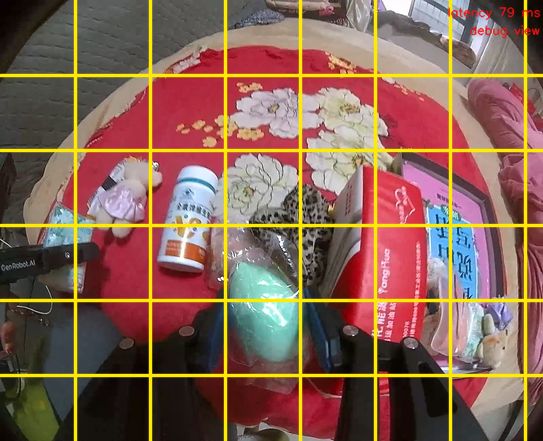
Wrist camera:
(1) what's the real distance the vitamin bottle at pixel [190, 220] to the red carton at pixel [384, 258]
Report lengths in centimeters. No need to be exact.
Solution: 17
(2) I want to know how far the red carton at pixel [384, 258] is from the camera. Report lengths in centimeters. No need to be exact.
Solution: 13
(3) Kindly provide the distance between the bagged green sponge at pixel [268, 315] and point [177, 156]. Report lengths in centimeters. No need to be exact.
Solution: 27
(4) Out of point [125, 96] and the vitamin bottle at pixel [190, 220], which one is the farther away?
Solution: point [125, 96]
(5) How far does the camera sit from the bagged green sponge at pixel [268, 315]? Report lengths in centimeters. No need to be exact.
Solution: 9
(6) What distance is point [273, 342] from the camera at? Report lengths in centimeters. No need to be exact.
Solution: 9
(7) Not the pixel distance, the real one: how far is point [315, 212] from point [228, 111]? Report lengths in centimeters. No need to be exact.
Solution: 26
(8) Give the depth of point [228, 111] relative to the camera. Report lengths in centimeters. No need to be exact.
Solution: 32
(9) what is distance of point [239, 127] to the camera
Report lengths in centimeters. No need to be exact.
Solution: 30
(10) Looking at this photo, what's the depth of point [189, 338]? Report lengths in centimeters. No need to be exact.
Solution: 7
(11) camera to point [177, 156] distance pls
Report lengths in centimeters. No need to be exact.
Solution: 27
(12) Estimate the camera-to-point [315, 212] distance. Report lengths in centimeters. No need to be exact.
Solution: 20
